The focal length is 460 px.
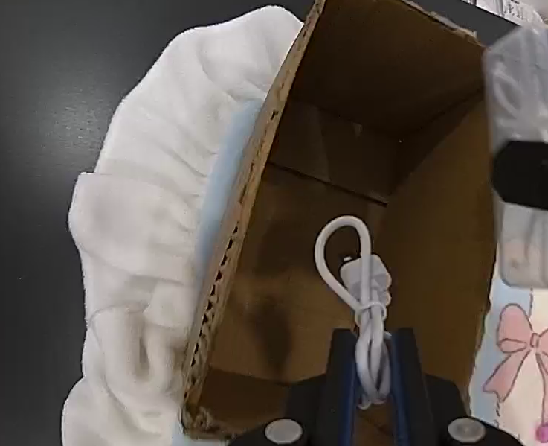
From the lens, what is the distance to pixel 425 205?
0.809ft

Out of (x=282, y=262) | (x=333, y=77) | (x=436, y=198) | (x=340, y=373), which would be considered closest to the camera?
(x=340, y=373)

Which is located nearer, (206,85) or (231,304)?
(231,304)

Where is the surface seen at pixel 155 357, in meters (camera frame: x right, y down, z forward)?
(-0.072, 0.077, 0.255)

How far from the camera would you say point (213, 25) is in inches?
12.90

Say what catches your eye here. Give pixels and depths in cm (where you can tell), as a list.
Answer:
- open cardboard box [363,148]: 30.9 cm
- bundled white cable [363,296]
- black bench [13,29]: 31.5 cm

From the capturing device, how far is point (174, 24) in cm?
33.3

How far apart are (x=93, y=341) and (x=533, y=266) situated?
242mm

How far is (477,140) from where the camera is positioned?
0.210 m

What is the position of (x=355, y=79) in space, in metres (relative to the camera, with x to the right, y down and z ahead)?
(0.046, -0.085, 0.258)

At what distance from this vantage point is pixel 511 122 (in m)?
0.124

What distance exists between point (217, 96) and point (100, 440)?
9.49 inches

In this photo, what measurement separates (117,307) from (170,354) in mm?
42

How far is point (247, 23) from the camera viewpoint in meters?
0.326

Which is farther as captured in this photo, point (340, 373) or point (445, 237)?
point (445, 237)

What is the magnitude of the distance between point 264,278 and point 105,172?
0.424ft

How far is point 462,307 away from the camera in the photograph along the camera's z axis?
18.2 cm

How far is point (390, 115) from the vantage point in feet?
0.934
